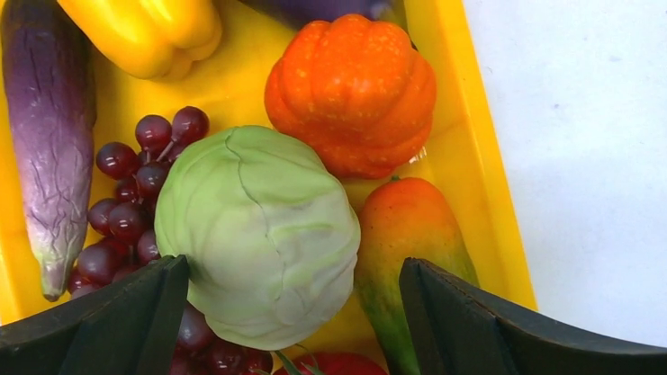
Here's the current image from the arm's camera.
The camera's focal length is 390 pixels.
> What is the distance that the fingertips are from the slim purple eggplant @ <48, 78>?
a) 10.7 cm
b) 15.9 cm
b
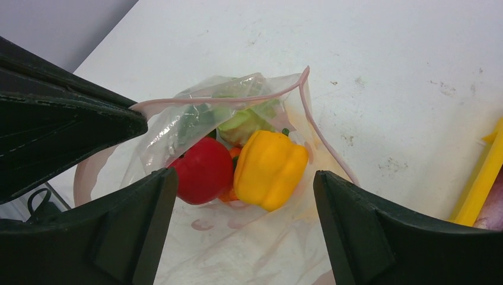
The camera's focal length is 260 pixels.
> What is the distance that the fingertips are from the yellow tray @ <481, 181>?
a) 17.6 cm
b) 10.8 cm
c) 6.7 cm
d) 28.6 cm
d
